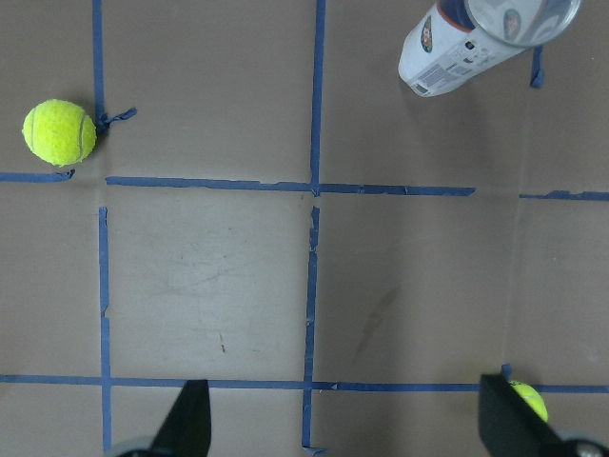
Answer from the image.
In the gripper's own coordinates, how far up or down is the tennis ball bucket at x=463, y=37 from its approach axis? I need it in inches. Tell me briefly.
Go 7.1 in up.
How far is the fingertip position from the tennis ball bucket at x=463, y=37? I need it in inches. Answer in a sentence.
The straight-line distance between the gripper tips and the tennis ball bucket at x=463, y=37 is 10.8 in.
